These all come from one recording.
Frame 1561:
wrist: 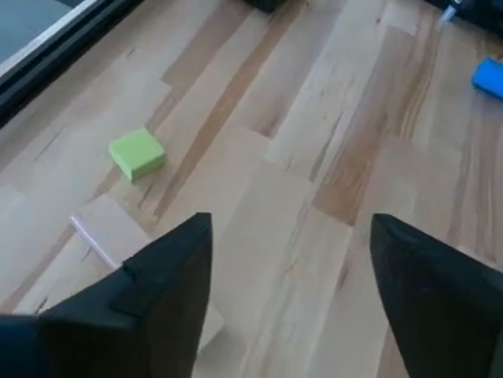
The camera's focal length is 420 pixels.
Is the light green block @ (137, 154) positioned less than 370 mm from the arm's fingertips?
Yes
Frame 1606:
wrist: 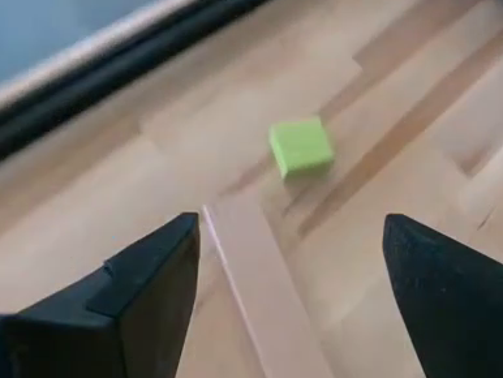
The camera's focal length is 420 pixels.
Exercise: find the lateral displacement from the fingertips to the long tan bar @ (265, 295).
That's 8 mm left.
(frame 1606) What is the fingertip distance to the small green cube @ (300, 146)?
approx 144 mm
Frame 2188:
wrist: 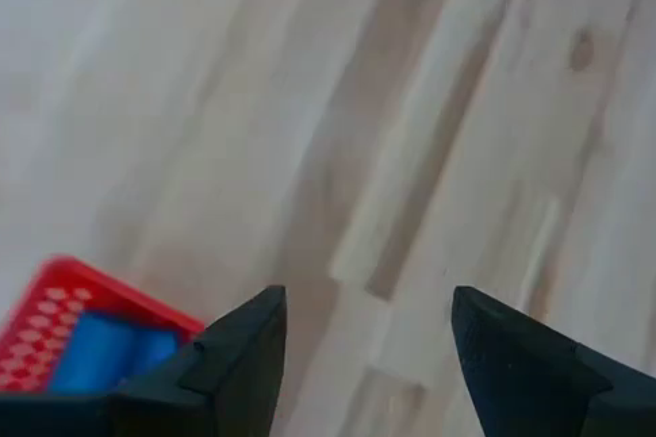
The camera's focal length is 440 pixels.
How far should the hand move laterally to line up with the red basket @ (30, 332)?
150 mm left.
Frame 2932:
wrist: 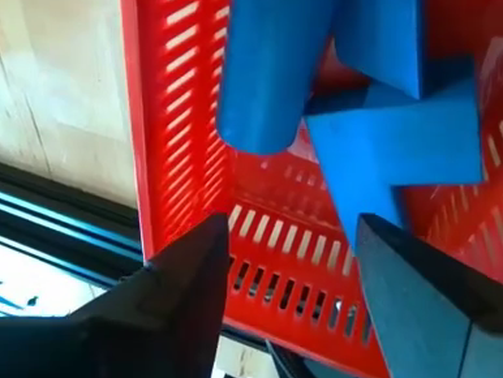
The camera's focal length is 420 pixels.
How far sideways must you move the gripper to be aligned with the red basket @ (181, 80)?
Around 34 mm left.
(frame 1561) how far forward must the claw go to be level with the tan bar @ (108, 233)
About 150 mm.
